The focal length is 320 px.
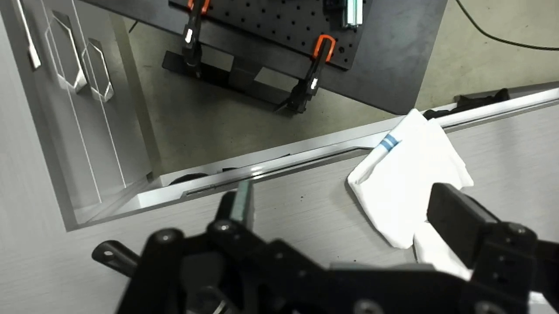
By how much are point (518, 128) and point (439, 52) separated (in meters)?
1.139

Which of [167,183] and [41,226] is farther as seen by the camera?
[167,183]

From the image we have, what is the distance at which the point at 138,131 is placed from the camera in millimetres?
1191

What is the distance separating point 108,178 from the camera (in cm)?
76.5

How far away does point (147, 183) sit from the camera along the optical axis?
1.147 metres

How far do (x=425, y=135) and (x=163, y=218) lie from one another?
1.476ft

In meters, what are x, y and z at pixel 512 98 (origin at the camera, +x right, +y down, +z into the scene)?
(0.868, -0.225, 1.211)

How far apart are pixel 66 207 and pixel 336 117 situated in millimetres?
1216

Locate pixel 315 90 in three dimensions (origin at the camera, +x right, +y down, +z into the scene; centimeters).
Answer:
(5.2, -10.8, 50.6)

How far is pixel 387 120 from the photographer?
1457 millimetres

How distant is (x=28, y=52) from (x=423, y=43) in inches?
25.43

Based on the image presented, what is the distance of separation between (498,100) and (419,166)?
954mm

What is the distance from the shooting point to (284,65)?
0.532 m

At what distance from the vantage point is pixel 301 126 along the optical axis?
4.910ft

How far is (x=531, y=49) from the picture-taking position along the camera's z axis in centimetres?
163.7

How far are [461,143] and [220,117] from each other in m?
1.064

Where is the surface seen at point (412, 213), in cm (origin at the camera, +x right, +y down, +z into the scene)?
(22.1, 9.4, 54.4)

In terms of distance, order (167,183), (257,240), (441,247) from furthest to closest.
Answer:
(167,183), (441,247), (257,240)

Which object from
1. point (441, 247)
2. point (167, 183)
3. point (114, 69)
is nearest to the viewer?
point (441, 247)

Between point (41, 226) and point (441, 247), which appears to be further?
point (441, 247)

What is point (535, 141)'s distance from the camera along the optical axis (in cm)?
59.2

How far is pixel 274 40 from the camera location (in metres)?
0.514

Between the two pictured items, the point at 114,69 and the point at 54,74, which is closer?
the point at 54,74
